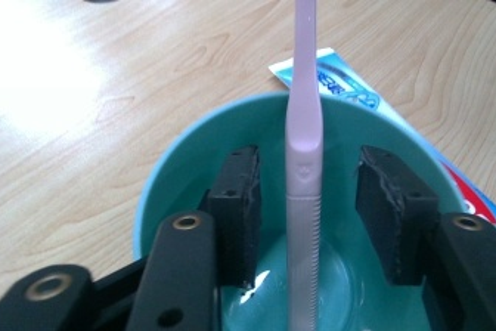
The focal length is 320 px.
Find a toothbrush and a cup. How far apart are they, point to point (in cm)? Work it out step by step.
Toothbrush: pixel (303, 192), depth: about 10.9 cm
Cup: pixel (198, 155), depth: about 10.4 cm
Offset in the image plane: about 3.6 cm
Depth offset = 10.9 - 10.4 = 0.5 cm
Total distance = sqrt(offset in the image plane^2 + depth offset^2) = sqrt(3.6^2 + 0.5^2) = 3.6 cm
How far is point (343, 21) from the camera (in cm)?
29.5
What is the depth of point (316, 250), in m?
0.121
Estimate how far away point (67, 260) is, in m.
0.170
